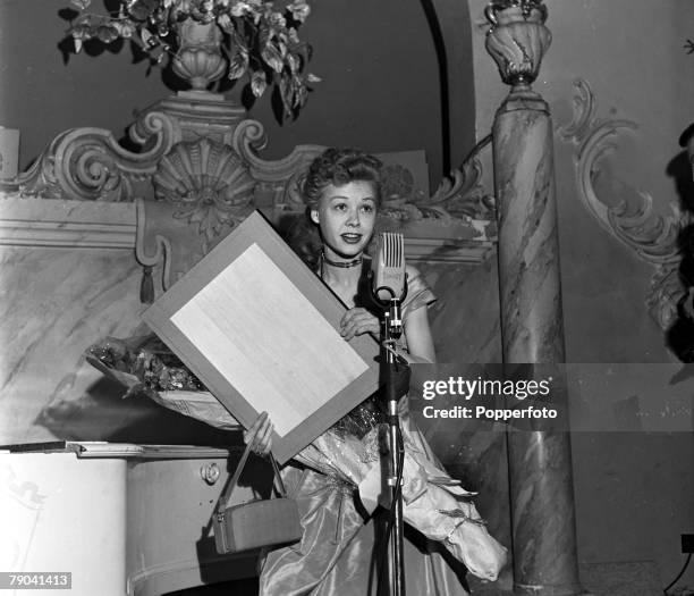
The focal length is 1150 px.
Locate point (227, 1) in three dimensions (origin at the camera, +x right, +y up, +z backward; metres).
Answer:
(-0.50, 1.25, -4.84)

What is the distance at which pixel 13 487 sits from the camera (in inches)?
110

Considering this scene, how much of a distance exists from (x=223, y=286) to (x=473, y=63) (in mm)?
2892

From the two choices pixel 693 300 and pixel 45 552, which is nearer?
pixel 45 552

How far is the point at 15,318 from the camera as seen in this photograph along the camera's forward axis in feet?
14.5

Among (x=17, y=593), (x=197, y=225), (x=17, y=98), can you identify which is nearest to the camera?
(x=17, y=593)

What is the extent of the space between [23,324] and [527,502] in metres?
2.11

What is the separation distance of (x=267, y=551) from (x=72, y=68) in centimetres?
341

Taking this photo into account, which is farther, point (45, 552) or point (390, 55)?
point (390, 55)

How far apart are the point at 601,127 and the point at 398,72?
4.01 feet

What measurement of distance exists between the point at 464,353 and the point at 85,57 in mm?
2418

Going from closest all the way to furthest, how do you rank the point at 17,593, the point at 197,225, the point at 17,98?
the point at 17,593 → the point at 197,225 → the point at 17,98

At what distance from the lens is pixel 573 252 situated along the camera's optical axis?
5316 millimetres

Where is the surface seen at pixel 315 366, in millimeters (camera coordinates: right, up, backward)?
(-78, -171, -2887)

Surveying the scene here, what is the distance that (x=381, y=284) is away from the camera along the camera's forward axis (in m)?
2.61

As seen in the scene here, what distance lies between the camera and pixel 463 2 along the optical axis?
5.44 m

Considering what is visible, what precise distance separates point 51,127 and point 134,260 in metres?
1.40

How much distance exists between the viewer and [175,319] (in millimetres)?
2879

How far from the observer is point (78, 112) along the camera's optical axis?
5.75m

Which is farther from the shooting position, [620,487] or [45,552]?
[620,487]

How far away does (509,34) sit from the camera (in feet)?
16.0

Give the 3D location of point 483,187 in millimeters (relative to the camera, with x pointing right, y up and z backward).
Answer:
(613, 493, -5152)

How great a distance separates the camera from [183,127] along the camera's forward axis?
4.80 metres
